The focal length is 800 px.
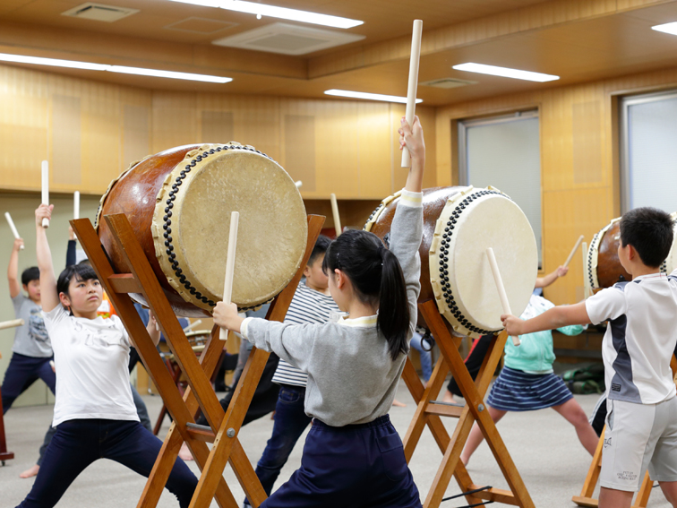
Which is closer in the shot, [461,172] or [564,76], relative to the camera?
[564,76]

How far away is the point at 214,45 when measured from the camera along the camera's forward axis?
655 centimetres

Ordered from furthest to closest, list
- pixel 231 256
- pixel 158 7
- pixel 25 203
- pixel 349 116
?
pixel 349 116 > pixel 25 203 > pixel 158 7 > pixel 231 256

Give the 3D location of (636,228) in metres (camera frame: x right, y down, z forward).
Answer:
(0.91, -0.08, 2.45)

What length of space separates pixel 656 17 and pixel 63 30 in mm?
4238

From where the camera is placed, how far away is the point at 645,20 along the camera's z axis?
213 inches

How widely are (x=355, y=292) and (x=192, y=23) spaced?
4598 mm

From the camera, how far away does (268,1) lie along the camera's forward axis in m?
5.34

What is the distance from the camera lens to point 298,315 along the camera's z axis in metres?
3.04

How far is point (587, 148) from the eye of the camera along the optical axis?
7374 mm

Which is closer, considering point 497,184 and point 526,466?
point 526,466

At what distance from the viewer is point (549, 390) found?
12.7 feet

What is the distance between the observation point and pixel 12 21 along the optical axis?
18.8 ft

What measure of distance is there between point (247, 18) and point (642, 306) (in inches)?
164

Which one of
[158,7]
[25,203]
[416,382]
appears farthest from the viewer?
[25,203]

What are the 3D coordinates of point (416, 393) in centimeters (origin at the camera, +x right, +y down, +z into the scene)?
(28, 51, 290)

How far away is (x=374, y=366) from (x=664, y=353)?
3.70 feet

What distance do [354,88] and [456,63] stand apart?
3.93ft

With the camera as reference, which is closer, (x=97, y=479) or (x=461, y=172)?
(x=97, y=479)

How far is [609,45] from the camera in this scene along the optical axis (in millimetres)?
6088

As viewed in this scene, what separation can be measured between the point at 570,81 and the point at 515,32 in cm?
186

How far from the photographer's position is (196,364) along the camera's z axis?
2080 millimetres

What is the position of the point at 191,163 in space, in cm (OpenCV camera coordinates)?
(-37, -23, 202)
